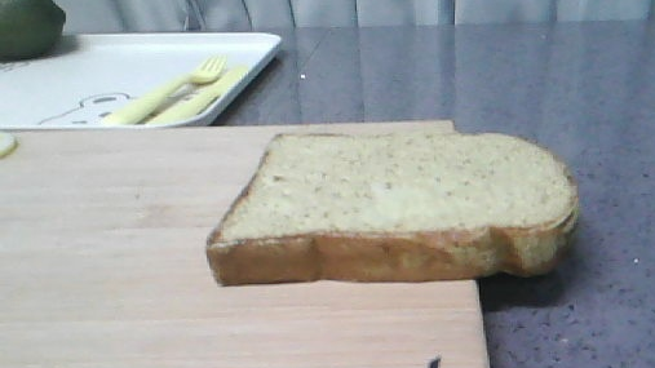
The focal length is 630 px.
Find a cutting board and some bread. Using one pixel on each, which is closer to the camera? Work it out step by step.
Cutting board: at (124, 344), depth ≈ 21.5 cm
Bread: at (397, 207), depth ≈ 25.4 cm
Compare the depths: 21.5 < 25.4
Closer: cutting board
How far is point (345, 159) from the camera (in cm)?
29.8
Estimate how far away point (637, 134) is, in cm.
41.4
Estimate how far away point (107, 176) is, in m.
0.336
